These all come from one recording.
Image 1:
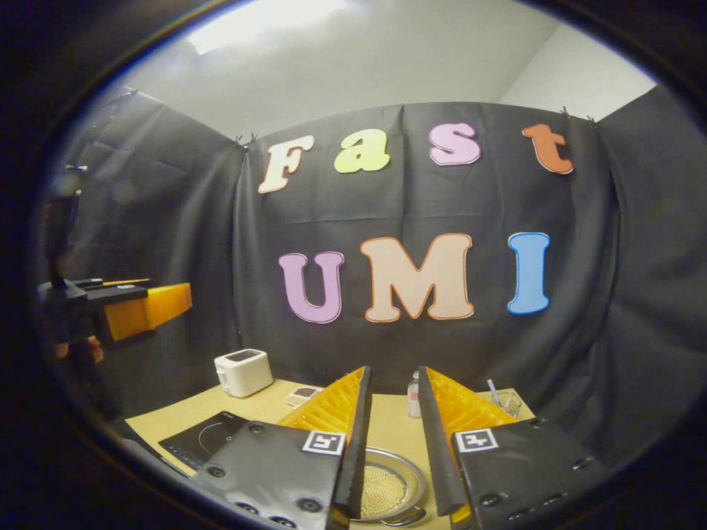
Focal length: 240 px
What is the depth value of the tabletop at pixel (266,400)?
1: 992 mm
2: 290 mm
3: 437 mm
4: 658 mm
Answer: 4
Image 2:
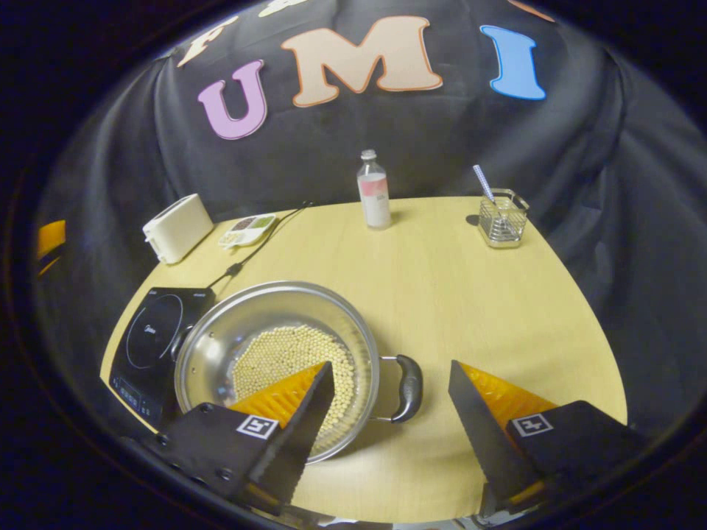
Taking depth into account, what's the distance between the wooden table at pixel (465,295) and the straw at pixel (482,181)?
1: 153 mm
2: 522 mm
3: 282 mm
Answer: 3
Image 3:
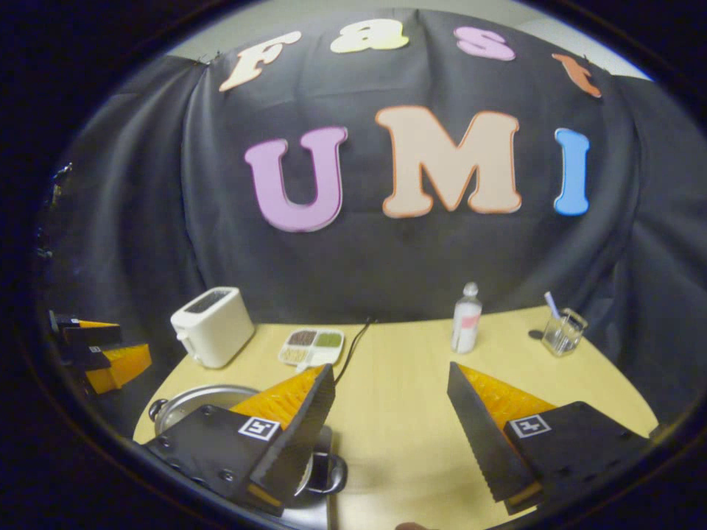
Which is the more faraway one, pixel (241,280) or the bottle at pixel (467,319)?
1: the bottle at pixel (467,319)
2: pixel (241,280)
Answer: 2
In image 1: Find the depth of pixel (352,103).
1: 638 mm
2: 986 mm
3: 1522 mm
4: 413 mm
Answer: 2
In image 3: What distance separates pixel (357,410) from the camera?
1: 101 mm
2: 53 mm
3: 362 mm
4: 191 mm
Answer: 3
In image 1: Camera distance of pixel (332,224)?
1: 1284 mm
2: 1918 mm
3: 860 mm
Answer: 3
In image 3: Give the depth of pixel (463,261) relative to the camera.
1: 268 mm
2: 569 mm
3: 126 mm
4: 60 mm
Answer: 2
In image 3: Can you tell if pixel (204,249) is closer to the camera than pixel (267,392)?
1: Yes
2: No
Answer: 2
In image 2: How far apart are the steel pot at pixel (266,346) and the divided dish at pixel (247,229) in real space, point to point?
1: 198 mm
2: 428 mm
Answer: 2
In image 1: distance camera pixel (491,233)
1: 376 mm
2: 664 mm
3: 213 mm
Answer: 2
